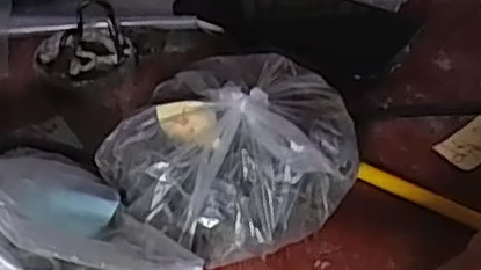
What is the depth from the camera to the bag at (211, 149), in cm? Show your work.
Edge pixels: (159, 232), (322, 76)
Actual span across the view ≈ 11.6 cm
Span in the image = √((322 - 159)² + (232 - 76)²) = 226 px
Focal length ≈ 710 px
Depth = focal length · actual span / span in the image = 710 · 11.6 / 226 = 36.4 cm
